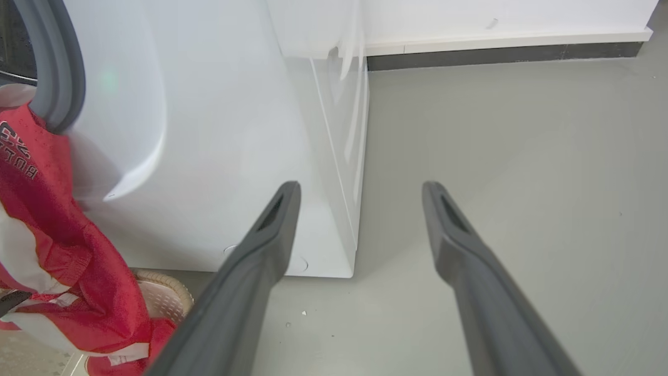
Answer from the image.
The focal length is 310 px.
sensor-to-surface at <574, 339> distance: 0.387 metres
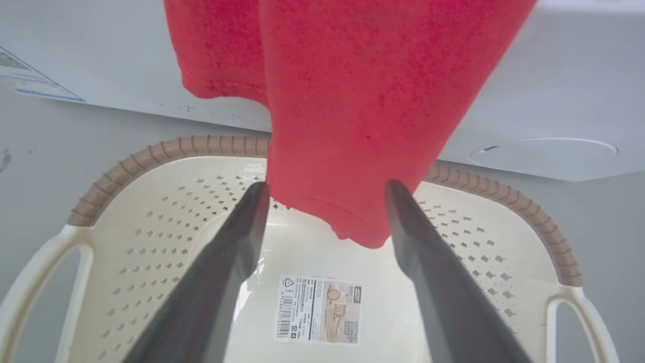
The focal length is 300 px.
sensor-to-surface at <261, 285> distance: 0.306 metres
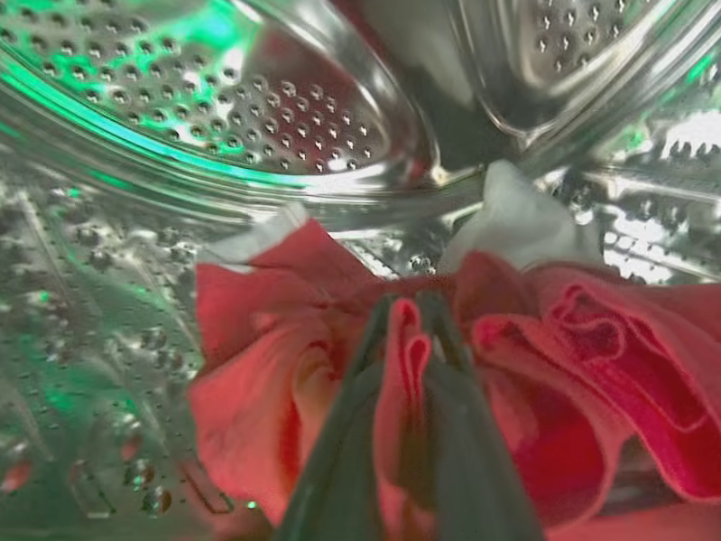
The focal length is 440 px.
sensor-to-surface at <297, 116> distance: 0.349 metres
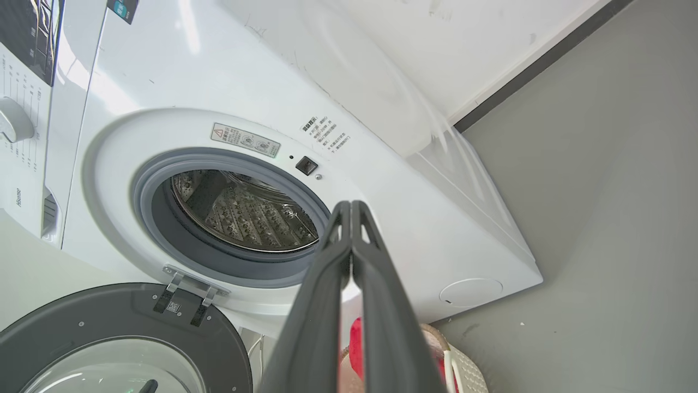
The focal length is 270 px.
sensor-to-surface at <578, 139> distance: 0.590 metres
